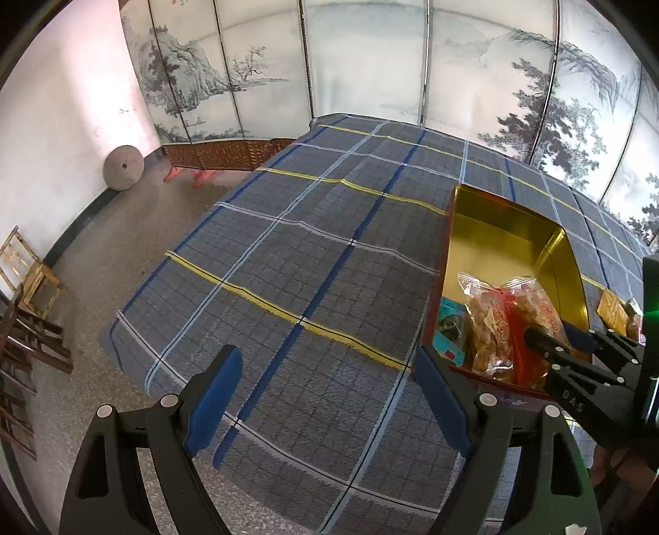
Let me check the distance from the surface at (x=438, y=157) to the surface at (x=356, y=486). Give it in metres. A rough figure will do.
0.50 metres
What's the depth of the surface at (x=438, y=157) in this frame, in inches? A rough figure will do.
16 inches
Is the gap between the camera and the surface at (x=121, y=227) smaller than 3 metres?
yes
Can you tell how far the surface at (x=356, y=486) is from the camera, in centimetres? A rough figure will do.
14 centimetres
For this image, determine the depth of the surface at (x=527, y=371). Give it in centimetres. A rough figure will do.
16 centimetres
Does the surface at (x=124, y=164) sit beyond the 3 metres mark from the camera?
no
